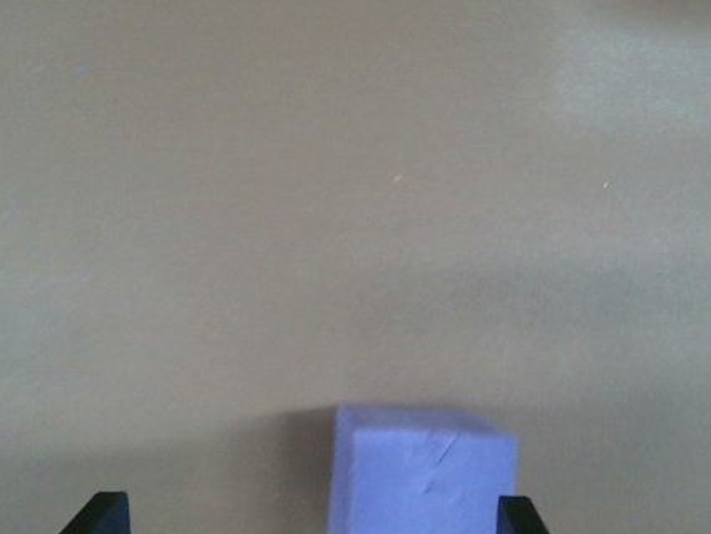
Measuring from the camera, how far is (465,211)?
0.30m

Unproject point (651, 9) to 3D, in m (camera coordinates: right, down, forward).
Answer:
(0.145, -0.126, 0.320)

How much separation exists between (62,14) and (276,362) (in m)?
0.18

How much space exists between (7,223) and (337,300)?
14.4 cm

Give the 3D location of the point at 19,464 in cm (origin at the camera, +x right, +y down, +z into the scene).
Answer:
(-14.1, 8.3, 26.7)

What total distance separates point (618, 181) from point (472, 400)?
126 millimetres

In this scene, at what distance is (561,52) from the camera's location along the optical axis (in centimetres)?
31.2

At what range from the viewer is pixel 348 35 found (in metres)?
0.30

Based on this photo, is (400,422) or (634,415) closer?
(400,422)

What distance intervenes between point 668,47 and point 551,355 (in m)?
0.16

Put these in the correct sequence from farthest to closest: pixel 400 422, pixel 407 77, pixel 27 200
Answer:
pixel 407 77 > pixel 27 200 > pixel 400 422

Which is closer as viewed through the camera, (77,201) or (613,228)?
(77,201)

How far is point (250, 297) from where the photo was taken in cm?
28.5

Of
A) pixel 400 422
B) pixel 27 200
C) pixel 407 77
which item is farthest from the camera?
pixel 407 77

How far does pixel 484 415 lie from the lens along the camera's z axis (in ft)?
0.96

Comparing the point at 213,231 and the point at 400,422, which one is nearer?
the point at 400,422

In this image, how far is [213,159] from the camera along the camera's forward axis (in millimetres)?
287

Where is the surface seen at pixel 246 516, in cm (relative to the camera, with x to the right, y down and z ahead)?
(-4.7, 10.8, 27.8)

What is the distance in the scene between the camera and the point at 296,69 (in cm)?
29.5

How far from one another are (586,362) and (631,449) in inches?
1.84

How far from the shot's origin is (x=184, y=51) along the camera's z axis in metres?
0.29

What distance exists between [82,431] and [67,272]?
0.223 ft

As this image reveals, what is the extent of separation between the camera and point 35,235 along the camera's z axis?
27.5 cm
